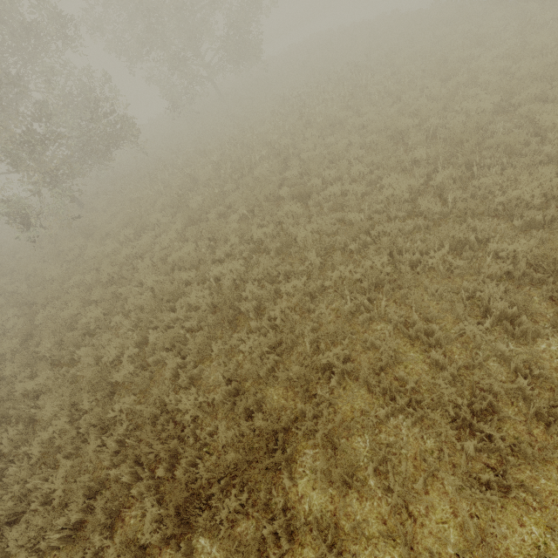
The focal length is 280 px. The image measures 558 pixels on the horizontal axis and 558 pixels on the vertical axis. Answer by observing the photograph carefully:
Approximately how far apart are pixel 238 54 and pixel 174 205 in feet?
47.3

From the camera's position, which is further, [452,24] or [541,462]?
[452,24]

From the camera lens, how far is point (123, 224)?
12.1 meters

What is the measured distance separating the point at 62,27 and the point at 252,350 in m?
18.2

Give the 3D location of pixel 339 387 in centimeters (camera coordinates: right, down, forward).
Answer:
(97, 174, 447)

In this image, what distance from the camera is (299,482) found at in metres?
3.89

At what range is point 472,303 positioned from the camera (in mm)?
4609

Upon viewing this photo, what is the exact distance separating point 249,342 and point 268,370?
2.25ft

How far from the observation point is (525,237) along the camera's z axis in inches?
183

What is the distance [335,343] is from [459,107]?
26.4ft

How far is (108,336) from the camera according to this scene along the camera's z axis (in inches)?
284

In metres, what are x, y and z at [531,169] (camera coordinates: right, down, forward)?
(5.31, -2.30, 5.87)

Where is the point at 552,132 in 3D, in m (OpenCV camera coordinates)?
(6.05, -3.23, 6.18)

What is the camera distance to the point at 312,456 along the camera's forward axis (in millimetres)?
4043

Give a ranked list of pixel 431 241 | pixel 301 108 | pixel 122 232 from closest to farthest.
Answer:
pixel 431 241
pixel 122 232
pixel 301 108

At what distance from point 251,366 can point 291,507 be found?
2.01 meters

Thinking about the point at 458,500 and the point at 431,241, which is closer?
the point at 458,500

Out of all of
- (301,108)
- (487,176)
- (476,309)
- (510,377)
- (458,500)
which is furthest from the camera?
(301,108)

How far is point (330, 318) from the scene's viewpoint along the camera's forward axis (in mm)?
5500

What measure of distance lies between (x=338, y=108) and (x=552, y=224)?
9.38 meters

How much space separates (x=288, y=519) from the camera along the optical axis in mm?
3600

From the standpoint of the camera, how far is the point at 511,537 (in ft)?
9.50

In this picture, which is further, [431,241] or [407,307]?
[431,241]
